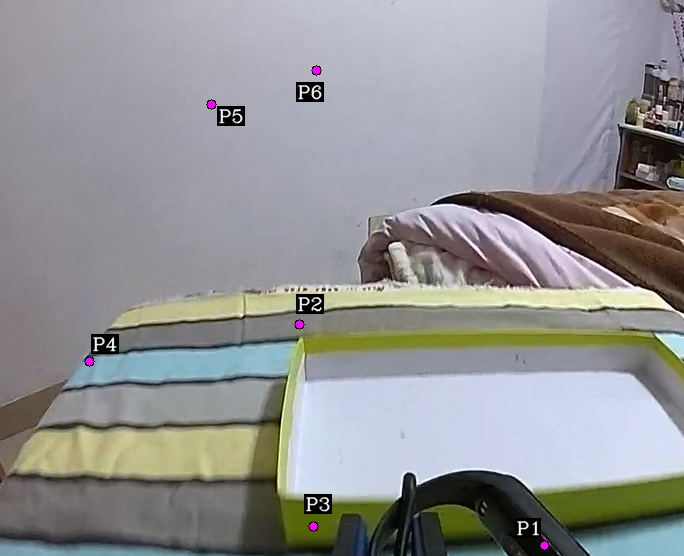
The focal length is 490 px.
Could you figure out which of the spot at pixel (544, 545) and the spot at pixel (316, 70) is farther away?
The spot at pixel (316, 70)
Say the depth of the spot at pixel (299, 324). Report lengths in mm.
420 millimeters
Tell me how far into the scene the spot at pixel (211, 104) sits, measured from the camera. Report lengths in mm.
1176 millimeters
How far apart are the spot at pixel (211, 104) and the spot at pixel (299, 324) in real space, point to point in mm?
952 millimeters
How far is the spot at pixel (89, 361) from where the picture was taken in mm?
382 millimeters
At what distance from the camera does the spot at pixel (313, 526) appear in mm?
198 millimeters
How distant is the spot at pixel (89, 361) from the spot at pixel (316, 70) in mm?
1121 millimeters
